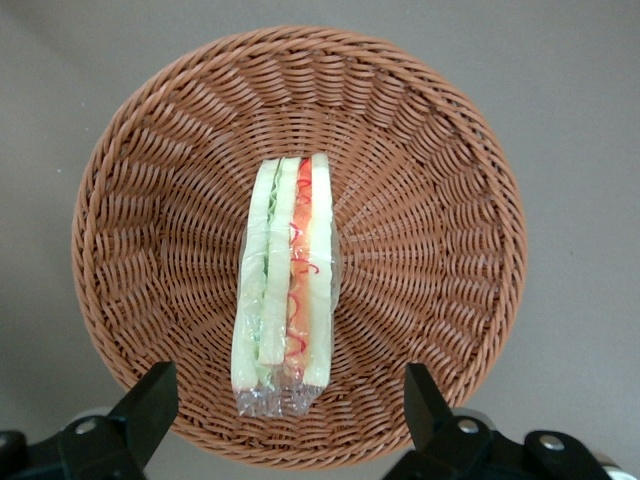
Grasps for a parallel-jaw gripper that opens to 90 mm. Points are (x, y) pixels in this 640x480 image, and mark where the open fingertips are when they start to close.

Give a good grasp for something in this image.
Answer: [[225, 316], [347, 313]]

